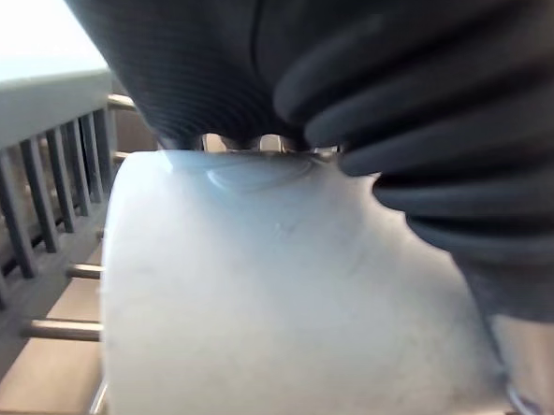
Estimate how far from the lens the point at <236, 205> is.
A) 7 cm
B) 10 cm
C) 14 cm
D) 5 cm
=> A
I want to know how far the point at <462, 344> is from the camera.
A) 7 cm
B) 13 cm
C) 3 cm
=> A
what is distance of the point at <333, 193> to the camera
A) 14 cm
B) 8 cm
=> B
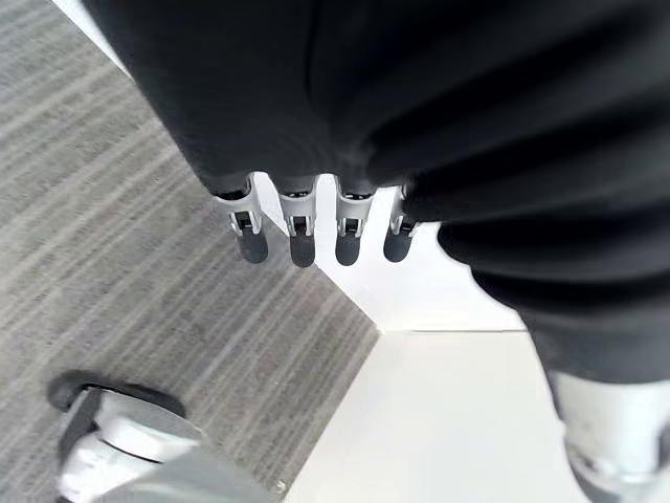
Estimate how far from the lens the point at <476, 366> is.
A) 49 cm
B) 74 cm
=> A
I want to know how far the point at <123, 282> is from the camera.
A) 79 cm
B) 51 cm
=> B
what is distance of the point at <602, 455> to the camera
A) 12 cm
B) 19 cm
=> A
